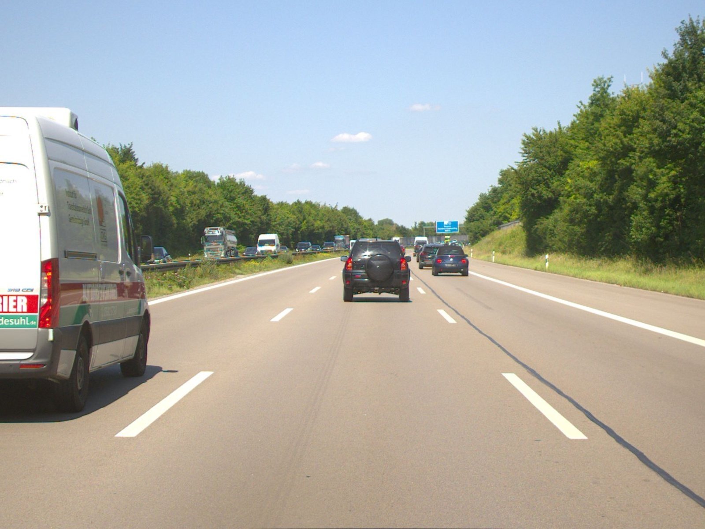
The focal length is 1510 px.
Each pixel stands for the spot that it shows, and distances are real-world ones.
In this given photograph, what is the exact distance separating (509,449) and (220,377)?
643cm

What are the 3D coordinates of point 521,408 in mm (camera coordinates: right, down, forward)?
(1577, 1339, 14091)

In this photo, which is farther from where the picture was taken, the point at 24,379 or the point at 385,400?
the point at 385,400

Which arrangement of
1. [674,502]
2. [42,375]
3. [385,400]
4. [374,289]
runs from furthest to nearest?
[374,289] > [385,400] > [42,375] > [674,502]

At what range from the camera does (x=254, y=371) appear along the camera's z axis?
702 inches

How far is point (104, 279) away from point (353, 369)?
4.97 metres

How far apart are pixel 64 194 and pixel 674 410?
595 cm

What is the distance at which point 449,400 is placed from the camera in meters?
14.7

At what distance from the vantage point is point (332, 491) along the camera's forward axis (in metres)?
9.24

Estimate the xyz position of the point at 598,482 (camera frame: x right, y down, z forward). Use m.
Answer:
(1.60, 1.41, 9.80)

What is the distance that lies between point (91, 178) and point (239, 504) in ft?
18.7

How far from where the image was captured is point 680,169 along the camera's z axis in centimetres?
6991

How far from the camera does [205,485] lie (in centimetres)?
949

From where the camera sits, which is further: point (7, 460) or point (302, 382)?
point (302, 382)

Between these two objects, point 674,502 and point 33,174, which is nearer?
point 674,502

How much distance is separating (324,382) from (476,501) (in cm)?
763

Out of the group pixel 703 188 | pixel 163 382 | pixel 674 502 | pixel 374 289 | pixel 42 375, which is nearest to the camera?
pixel 674 502

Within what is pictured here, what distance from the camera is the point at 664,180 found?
71312 millimetres

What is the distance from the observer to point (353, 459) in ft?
35.1

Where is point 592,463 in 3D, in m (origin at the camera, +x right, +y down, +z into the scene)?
(1.67, 1.37, 10.44)

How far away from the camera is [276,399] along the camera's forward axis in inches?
575

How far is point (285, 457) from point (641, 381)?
286 inches

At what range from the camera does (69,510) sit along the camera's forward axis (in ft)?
28.3
